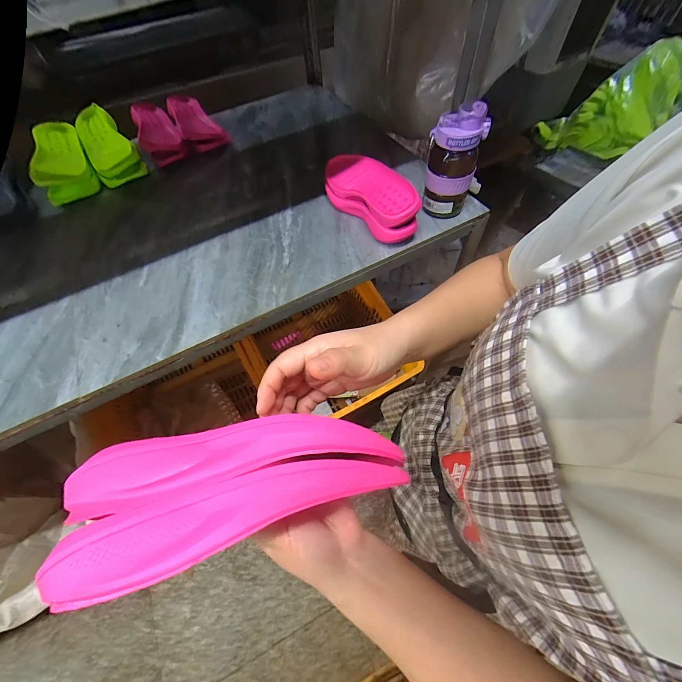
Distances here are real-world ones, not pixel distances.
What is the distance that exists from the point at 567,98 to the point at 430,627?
2.735 meters

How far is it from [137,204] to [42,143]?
287 millimetres

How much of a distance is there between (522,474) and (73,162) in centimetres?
108.5

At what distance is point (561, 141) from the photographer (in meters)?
1.890

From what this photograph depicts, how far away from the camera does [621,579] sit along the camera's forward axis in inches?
5.60

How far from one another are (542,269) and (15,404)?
0.713 meters

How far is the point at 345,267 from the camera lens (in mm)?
573

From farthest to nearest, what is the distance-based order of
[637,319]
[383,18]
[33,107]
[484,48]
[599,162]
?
1. [599,162]
2. [33,107]
3. [383,18]
4. [484,48]
5. [637,319]

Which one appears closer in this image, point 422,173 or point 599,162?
point 422,173

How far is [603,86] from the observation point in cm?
172.6

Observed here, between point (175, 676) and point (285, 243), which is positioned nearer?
point (285, 243)

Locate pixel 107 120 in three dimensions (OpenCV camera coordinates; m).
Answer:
(-0.607, -0.572, 0.804)

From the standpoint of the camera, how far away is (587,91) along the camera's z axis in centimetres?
193.1

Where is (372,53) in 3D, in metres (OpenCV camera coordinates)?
(0.070, -0.644, 0.695)

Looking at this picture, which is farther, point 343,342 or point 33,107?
point 33,107

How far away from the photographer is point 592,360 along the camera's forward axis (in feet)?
0.577

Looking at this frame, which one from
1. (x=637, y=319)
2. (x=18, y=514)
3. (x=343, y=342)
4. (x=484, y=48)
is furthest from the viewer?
(x=18, y=514)

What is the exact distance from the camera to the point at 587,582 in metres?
0.151

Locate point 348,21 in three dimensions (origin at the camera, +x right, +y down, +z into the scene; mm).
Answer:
(18, -780, 757)

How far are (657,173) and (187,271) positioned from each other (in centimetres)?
63.5

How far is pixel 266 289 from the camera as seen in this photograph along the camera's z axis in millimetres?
559

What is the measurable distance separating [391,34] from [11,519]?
5.476 feet

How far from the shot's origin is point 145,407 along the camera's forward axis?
1.101 meters
